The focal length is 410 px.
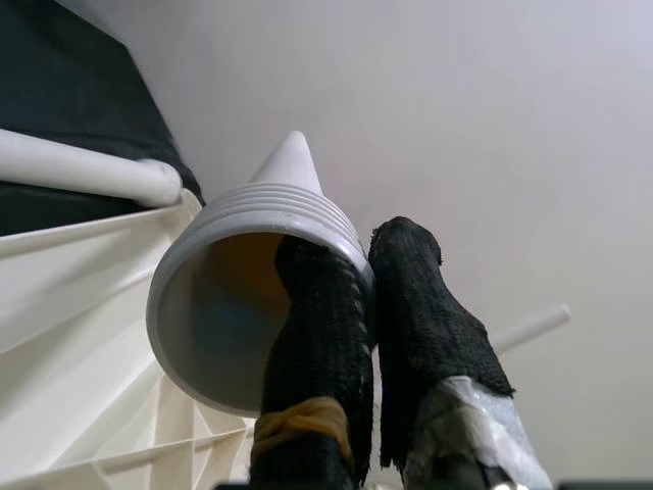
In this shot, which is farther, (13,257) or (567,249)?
(567,249)

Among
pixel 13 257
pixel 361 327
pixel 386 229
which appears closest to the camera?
pixel 361 327

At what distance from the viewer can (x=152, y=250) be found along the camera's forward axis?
0.361 meters

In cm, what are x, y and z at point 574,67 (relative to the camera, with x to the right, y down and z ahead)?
(35.3, -24.3, 58.5)

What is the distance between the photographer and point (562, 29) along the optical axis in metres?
0.578

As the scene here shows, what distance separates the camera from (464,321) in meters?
0.064

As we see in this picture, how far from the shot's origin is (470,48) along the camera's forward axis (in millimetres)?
593

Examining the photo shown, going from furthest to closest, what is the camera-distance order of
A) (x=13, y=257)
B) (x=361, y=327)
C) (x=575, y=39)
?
1. (x=575, y=39)
2. (x=13, y=257)
3. (x=361, y=327)

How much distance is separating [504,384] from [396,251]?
30 mm

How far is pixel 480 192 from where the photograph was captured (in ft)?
2.050

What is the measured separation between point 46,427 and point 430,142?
22.19 inches

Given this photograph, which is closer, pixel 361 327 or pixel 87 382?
pixel 361 327

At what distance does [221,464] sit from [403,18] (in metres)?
0.596

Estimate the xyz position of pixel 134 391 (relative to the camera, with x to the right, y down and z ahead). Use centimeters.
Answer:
(-12.0, 9.5, 25.6)

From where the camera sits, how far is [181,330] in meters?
0.098

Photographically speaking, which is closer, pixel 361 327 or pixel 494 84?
pixel 361 327

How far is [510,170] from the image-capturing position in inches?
24.25

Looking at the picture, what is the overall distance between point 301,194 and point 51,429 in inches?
7.43

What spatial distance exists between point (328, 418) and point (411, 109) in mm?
603

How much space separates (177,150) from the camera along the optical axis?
2.115 feet

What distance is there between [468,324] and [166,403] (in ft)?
0.892

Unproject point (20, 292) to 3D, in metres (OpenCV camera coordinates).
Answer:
(-0.154, 0.027, 0.207)

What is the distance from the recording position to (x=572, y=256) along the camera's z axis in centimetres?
63.4
